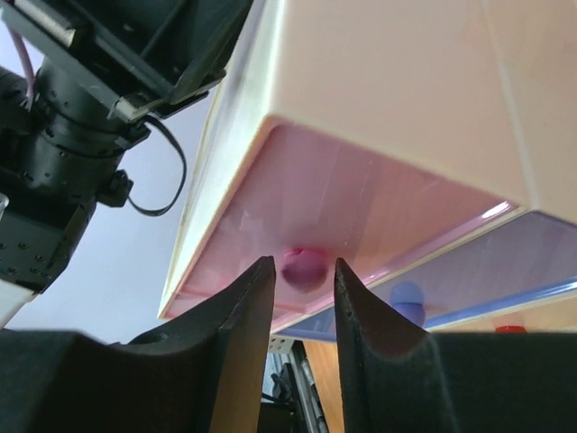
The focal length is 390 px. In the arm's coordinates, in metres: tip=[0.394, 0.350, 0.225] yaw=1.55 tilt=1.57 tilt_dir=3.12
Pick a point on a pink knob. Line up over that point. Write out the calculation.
Pink knob: at (305, 261)
Going straight down, the gripper lands at: (300, 265)
Offset right in the picture ≈ 0.002 m
Offset up in the picture ≈ 0.001 m
Picture right, in the arm's axes = (cos(yaw), sin(yaw)) = (cos(1.55), sin(1.55)) = (0.021, 1.000)
Picture up, in the arm's axes = (-sin(yaw), cos(yaw)) = (-1.000, 0.021)
Move = offset right × picture right + offset up × picture up = 0.002 × (0.021, 1.000) + 0.001 × (-1.000, 0.021) = (-0.001, 0.002) m
New position = tip + move = (0.394, 0.350) + (-0.001, 0.002) = (0.393, 0.352) m
Distance to move = √((-0.001)² + 0.002²) = 0.002 m
Already lined up (within 0.02 m)? 0.002 < 0.02, so yes
